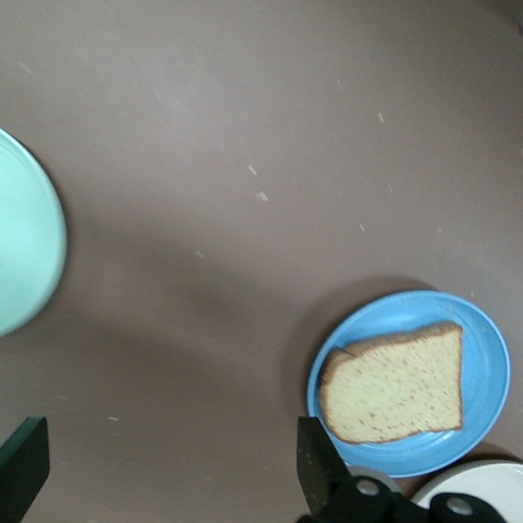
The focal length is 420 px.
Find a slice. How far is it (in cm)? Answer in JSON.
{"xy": [389, 387], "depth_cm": 40.2}
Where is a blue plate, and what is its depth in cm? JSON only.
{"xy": [423, 452], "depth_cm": 43.2}
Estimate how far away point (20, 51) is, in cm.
33.8
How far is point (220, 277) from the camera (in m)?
0.394
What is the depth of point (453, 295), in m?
0.383
